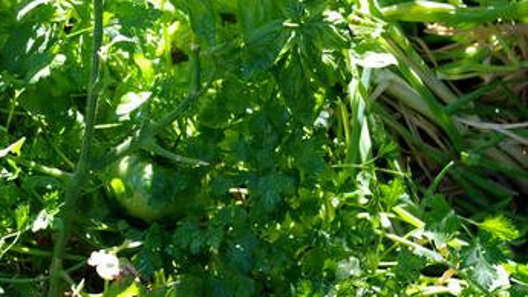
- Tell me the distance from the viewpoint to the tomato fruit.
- About 1.30 m.
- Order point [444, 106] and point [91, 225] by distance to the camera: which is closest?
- Point [91, 225].
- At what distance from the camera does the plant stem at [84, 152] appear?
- About 1.26 m.
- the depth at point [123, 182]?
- About 1.32 m.
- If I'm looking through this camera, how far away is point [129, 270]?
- About 1.24 m.
